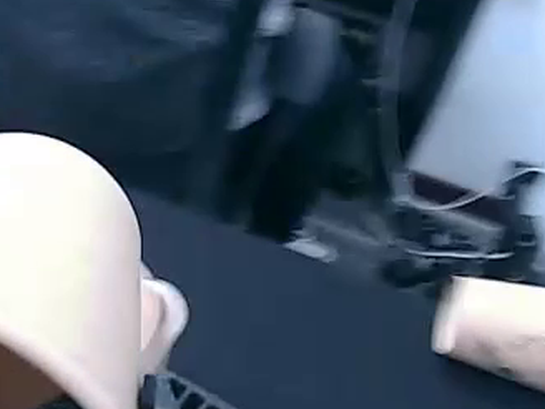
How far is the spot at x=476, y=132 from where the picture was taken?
1916 millimetres
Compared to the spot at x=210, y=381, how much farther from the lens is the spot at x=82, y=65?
385 millimetres
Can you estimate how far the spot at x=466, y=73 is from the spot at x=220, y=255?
1519 millimetres
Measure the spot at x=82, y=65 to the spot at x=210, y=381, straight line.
488 millimetres
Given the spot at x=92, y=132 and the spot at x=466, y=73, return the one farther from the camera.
the spot at x=466, y=73
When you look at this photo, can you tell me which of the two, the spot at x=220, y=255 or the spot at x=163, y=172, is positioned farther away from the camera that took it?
the spot at x=163, y=172
